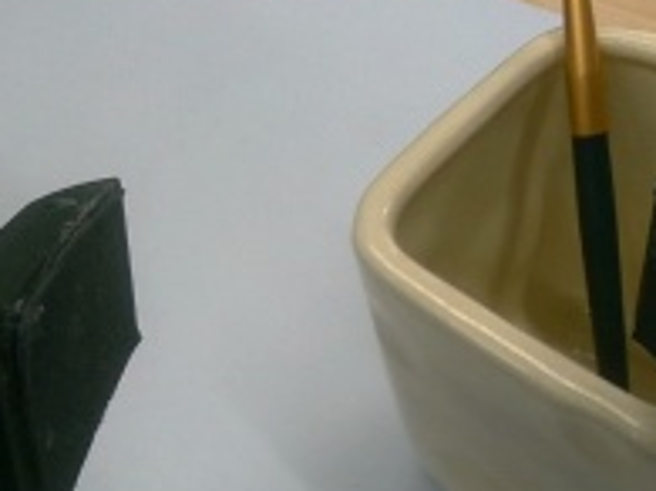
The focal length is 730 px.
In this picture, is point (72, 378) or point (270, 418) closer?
point (72, 378)

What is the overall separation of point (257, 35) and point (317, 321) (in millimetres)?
177

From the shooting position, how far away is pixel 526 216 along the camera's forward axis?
196 mm

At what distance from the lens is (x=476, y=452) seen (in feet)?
0.501

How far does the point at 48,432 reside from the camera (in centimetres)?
7.6

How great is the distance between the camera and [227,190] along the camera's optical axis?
11.86 inches

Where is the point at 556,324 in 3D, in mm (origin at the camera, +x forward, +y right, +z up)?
(229, 72, -25)

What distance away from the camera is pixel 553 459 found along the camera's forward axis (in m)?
0.125

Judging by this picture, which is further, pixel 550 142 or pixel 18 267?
pixel 550 142

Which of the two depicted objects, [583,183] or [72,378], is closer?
[72,378]

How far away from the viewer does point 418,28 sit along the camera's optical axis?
0.345m

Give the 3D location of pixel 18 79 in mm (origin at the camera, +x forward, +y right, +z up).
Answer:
(387, -164, 88)

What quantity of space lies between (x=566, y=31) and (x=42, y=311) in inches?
4.81

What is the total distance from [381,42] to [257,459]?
0.677 ft

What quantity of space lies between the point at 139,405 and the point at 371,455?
82 mm

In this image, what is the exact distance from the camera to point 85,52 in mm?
389

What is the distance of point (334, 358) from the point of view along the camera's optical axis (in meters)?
0.241
